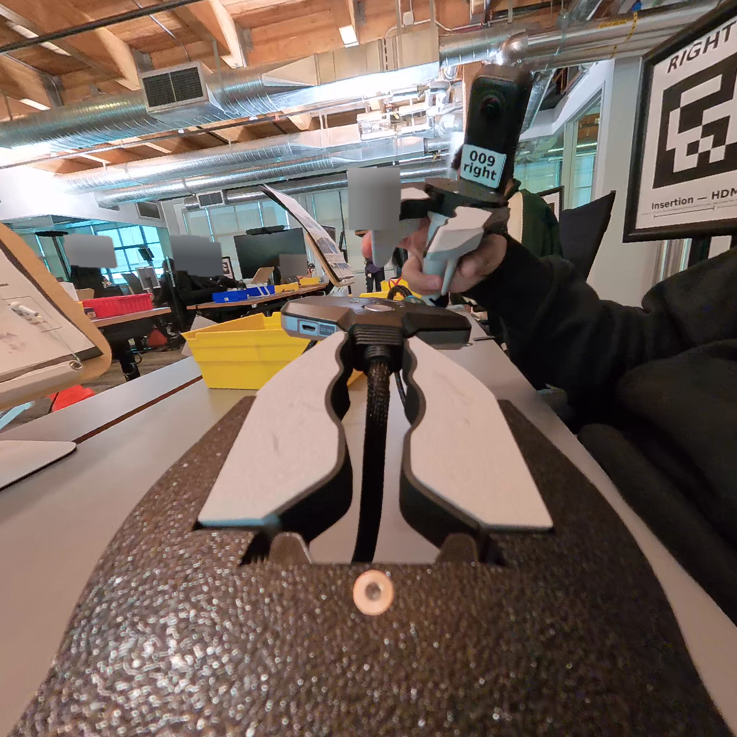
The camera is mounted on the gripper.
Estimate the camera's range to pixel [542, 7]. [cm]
Pixel [542, 7] sits about 302.0 cm away.

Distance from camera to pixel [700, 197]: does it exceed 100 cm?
No.

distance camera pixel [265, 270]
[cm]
Maybe 374.4 cm.

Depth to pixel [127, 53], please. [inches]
That's 141.9 in.

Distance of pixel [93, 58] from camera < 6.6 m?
Yes.

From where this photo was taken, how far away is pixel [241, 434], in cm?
Maybe 8.2 cm.

